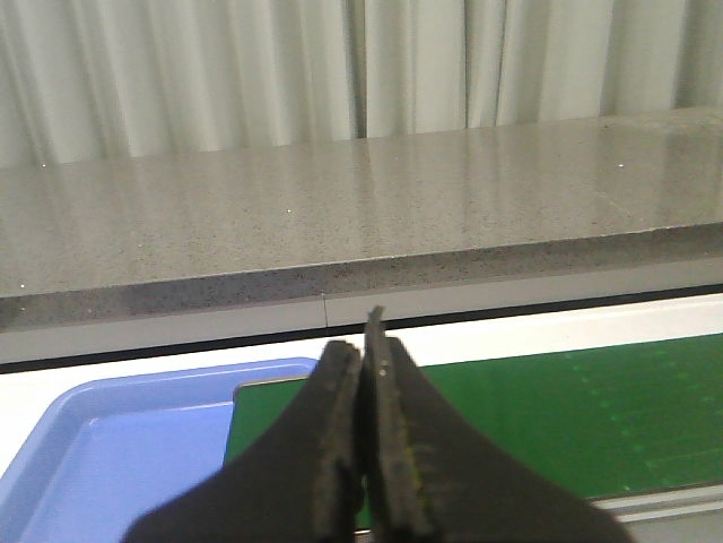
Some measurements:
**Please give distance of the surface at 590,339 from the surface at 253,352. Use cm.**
37.4 cm.

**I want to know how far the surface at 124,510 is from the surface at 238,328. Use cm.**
24.1 cm.

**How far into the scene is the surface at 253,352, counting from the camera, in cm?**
63.6 cm.

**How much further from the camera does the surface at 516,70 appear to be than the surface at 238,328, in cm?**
58.6 cm.

